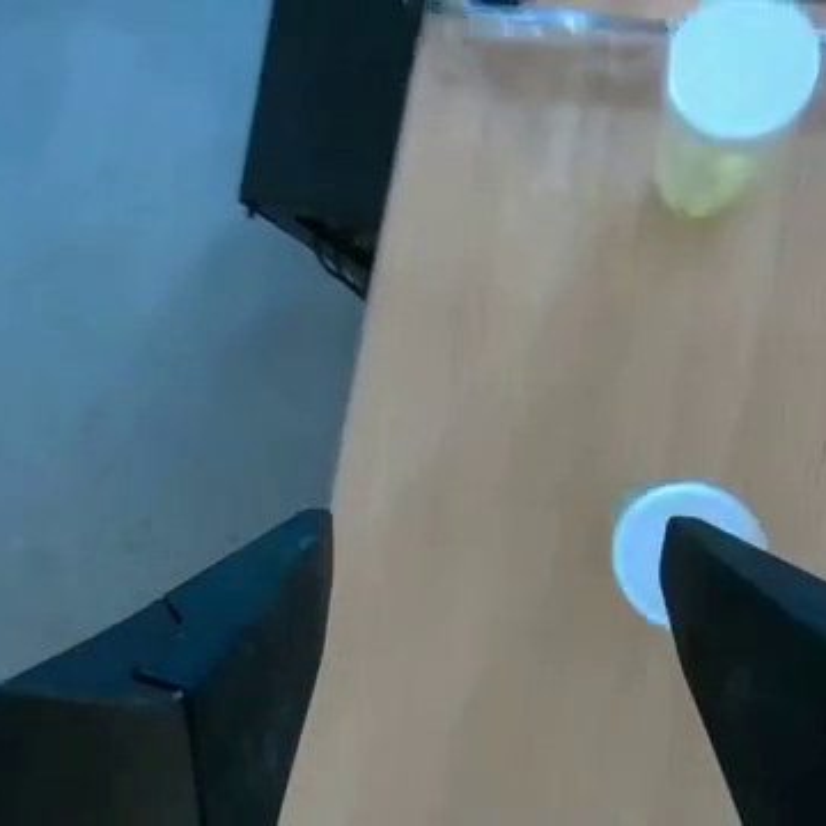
1. How far left or right should I steer the arm to line up with the white cap seen at x=744, y=42 in millimeters? A rough figure will do. Format: JSON Use signs: + is left.
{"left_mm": -46}
2. How far to go forward till I'm level with the white cap seen at x=744, y=42 in millimeters? A rough figure will do. Format: JSON
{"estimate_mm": 54}
